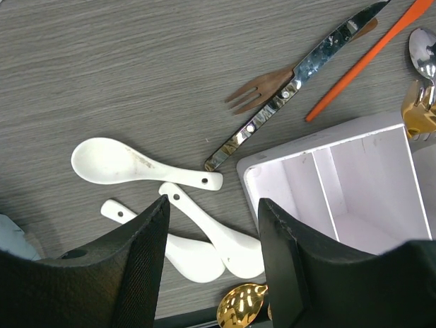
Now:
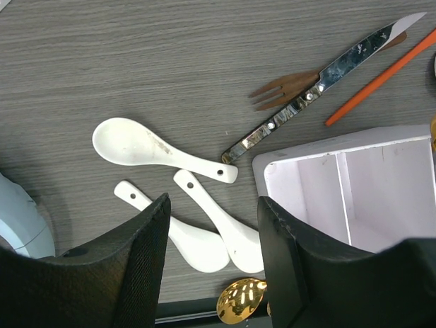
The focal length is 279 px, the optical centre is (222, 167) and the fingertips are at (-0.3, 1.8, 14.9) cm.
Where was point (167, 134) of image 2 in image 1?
[148, 148]
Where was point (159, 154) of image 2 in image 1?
[141, 170]
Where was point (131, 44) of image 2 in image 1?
[101, 62]
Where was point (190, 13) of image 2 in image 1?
[156, 24]
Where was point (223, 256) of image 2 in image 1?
[218, 264]
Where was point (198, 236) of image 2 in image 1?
[191, 247]
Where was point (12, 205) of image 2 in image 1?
out of view
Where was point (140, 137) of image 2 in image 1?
[120, 155]
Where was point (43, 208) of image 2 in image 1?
[32, 236]
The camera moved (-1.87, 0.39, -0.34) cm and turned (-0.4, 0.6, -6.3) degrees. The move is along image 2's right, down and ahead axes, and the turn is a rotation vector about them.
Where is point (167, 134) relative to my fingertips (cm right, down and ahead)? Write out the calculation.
Match in image 1: (148, 148)
Lens distortion: small
Without the rotation = (148, 148) rotated by (0.4, -0.6, 6.3) degrees = (147, 138)
Disparity in x = 147 - 167 = -20 px
Pixels from centre = 147 - 222 = -75 px
Depth = (focal length * move right - pixels from centre * move ahead) / disparity = (279 * (-1.87) - (-75) * (-0.34)) / (-20) = (-521.73 - 25.5) / (-20) = -547.23 / (-20) = 27.4 cm
Right of the camera = (x - centre x) * depth / focal length = (167 - 222) * 27.4 / 279 = -5.4 cm
Down from the camera = (y - centre y) * depth / focal length = (134 - 167) * 27.4 / 279 = -3.2 cm
From the fingertips = (right, down, depth) - fingertips = (-5.4, -3.2, 27.4) - (-0.3, 1.8, 14.9) = (-5.1, -5.0, 12.5) cm
Between the fingers? no
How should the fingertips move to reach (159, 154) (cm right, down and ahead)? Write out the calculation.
Match in image 1: (141, 170)
Lens distortion: small
Without the rotation = (141, 170) rotated by (0.4, -0.6, 6.3) degrees = (138, 159)
Disparity in x = 138 - 159 = -21 px
Pixels from centre = 138 - 222 = -84 px
Depth = (focal length * move right - pixels from centre * move ahead) / disparity = (279 * (-1.87) - (-84) * (-0.34)) / (-21) = (-521.73 - 28.56) / (-21) = -550.29 / (-21) = 26.2 cm
Right of the camera = (x - centre x) * depth / focal length = (159 - 222) * 26.2 / 279 = -5.9 cm
Down from the camera = (y - centre y) * depth / focal length = (154 - 167) * 26.2 / 279 = -1.2 cm
From the fingertips = (right, down, depth) - fingertips = (-5.9, -1.2, 26.2) - (-0.3, 1.8, 14.9) = (-5.6, -3.0, 11.3) cm
Between the fingers? no
